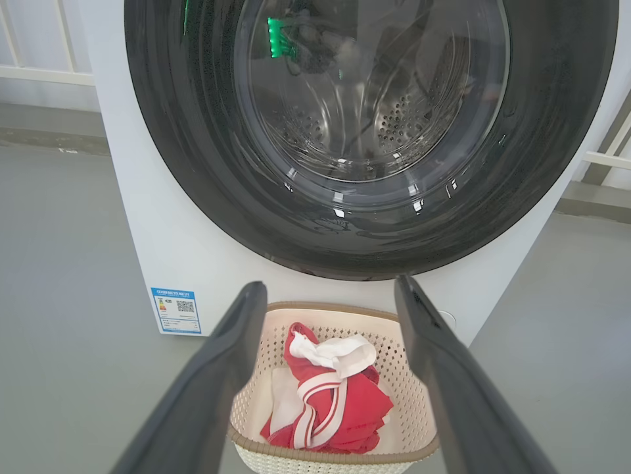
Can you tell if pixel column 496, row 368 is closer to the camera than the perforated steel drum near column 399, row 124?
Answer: Nope.
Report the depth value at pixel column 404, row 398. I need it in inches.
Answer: 19.1
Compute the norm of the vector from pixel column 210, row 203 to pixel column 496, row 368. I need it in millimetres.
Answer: 591
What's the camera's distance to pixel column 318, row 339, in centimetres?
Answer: 52.6
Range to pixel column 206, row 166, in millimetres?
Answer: 361
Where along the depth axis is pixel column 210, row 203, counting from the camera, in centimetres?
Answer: 38.4
